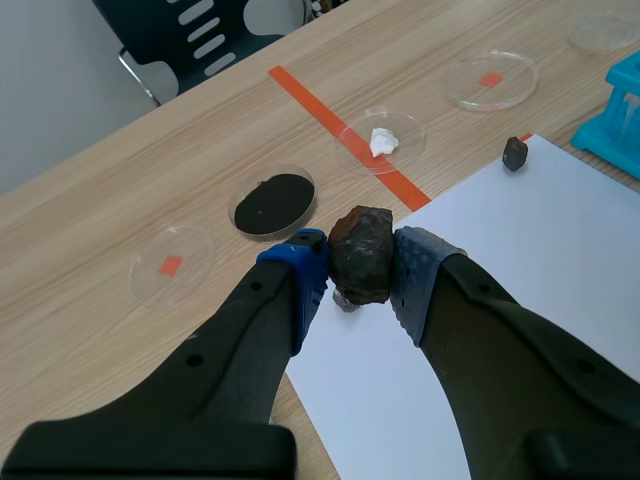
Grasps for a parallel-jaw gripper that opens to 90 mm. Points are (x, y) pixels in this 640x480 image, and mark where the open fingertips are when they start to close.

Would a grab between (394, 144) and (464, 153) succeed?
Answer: No

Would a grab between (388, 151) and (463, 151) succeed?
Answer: No

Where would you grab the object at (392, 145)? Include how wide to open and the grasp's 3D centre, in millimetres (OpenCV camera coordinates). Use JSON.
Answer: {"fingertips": [[359, 151], [409, 141]], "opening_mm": 49, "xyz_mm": [60, -99, 388]}

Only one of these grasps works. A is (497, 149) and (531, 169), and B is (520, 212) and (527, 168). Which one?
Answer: A

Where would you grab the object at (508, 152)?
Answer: [[489, 158], [539, 162]]

